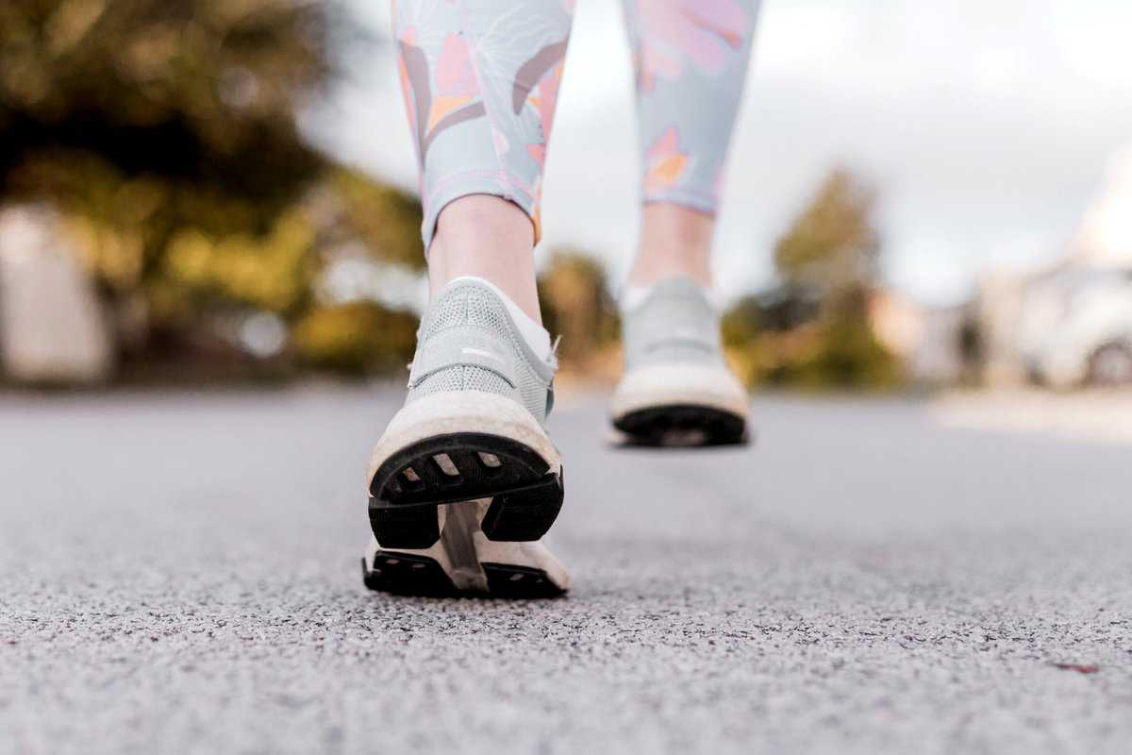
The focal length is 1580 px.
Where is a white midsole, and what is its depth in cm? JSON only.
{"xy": [463, 420], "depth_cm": 71.9}
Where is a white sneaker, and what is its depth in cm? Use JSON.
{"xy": [469, 456], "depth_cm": 72.2}
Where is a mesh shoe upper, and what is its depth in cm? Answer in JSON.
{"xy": [477, 351], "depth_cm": 76.7}
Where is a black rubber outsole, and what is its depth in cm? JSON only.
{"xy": [441, 585], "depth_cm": 77.9}
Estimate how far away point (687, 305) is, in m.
1.02
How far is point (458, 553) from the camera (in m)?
0.77
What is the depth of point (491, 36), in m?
0.83
